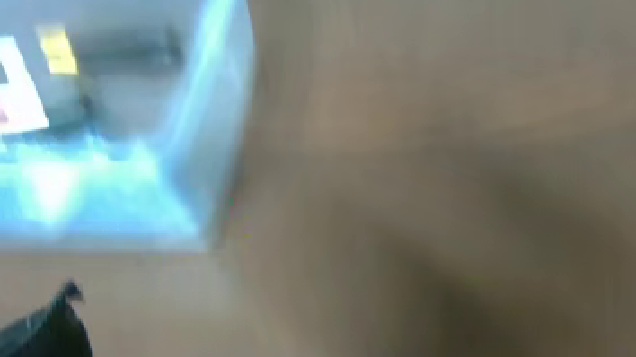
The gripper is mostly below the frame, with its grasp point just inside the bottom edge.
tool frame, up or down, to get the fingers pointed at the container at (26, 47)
down
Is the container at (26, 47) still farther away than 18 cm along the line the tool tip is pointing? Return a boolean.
true
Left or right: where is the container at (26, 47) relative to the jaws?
left
